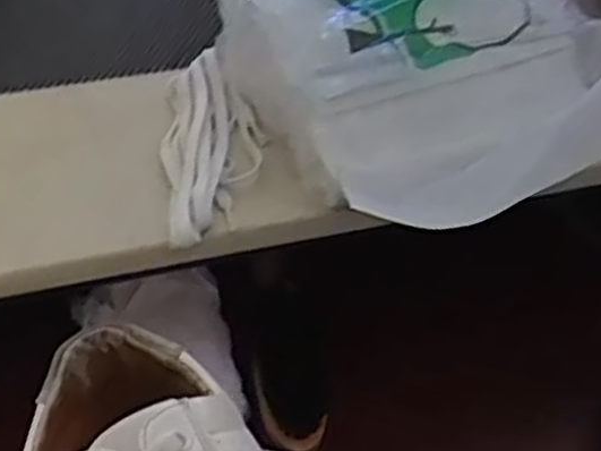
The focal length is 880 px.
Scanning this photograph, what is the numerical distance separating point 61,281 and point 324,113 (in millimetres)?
183

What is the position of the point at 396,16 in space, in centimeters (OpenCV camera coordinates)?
(5.6, -12.4, 54.5)

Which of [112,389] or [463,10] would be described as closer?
[112,389]

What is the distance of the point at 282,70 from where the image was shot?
526 millimetres

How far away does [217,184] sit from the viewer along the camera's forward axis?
0.55 m

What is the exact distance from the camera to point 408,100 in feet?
1.80

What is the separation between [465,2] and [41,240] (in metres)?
0.29

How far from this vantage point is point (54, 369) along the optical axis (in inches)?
13.11

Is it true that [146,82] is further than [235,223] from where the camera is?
Yes

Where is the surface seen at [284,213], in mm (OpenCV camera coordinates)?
(-10, -7, 536)

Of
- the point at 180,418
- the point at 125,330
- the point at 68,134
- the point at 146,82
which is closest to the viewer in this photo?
the point at 180,418

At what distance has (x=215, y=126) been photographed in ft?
1.92

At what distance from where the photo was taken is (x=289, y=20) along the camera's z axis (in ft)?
1.75

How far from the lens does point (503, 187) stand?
0.49 metres

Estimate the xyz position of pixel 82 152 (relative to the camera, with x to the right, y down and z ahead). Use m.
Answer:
(-0.143, -0.048, 0.571)

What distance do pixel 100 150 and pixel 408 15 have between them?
21.1cm

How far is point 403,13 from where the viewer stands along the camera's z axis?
548 millimetres

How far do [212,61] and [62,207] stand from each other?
0.506ft

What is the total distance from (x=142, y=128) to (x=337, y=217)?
154 millimetres

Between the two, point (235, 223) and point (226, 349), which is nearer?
point (235, 223)

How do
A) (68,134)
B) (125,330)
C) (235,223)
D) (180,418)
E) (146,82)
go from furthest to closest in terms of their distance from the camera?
(146,82), (68,134), (235,223), (125,330), (180,418)

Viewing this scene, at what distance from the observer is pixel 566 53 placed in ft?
1.83

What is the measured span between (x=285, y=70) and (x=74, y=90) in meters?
0.18
